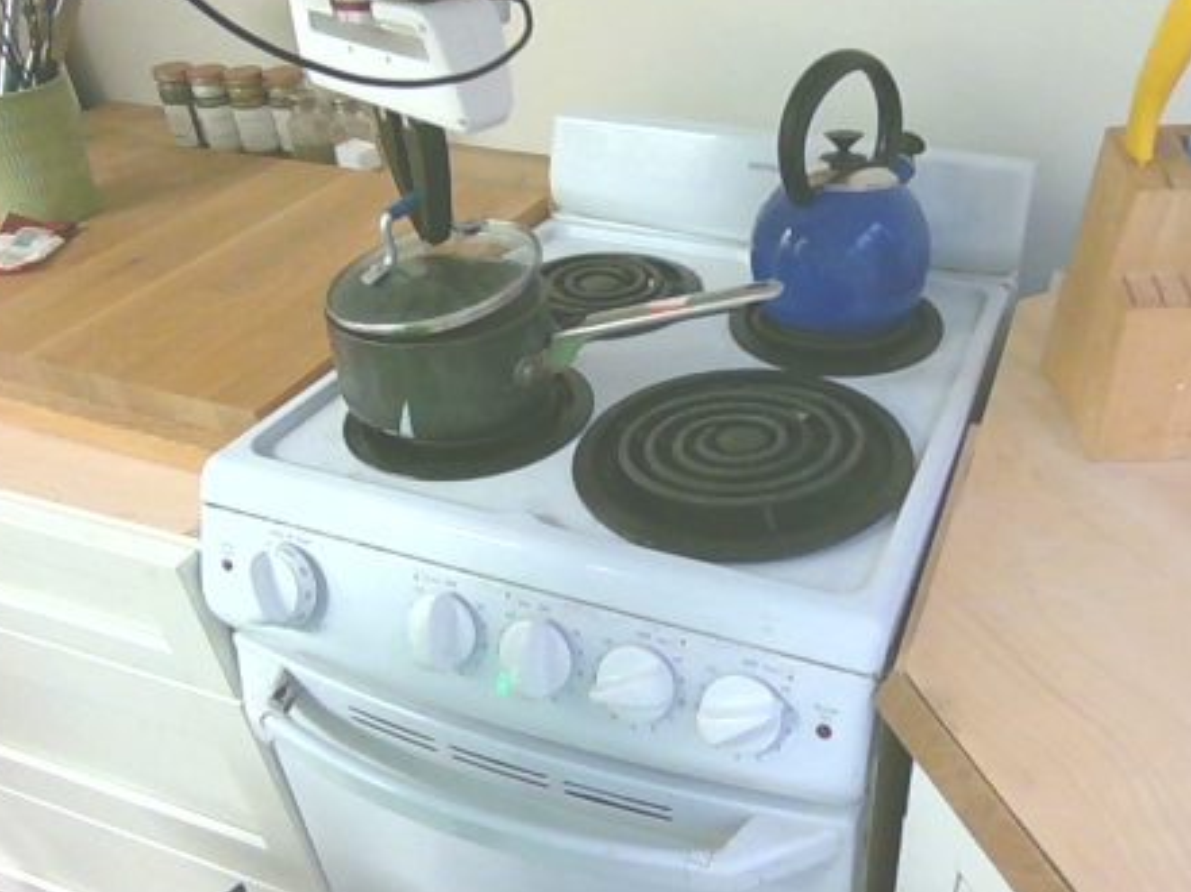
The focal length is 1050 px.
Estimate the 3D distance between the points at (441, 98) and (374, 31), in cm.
7.4
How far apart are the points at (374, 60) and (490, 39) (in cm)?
9.8
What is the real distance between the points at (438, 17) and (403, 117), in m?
0.106
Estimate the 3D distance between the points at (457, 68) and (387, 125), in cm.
12.2
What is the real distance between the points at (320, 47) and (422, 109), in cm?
11.7
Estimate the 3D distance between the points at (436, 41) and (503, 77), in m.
0.045
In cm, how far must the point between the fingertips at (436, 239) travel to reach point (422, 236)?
1.2
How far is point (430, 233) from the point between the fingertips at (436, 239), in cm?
1.5
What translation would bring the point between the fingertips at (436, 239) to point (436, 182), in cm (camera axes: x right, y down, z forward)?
0.9, -3.2, -3.3
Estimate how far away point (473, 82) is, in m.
0.609
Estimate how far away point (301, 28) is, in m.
0.706
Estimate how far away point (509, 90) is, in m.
0.627
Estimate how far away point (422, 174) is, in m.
0.697
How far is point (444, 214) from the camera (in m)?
0.727
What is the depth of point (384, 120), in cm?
69.6
